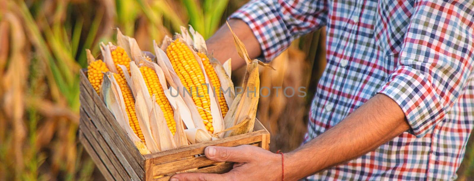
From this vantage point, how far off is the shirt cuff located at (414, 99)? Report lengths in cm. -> 109.0
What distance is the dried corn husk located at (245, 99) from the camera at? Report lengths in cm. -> 108.4
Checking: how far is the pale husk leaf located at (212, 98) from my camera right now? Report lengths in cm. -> 113.2
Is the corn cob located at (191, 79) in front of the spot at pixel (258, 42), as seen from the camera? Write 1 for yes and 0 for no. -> 1
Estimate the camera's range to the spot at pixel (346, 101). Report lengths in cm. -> 128.4
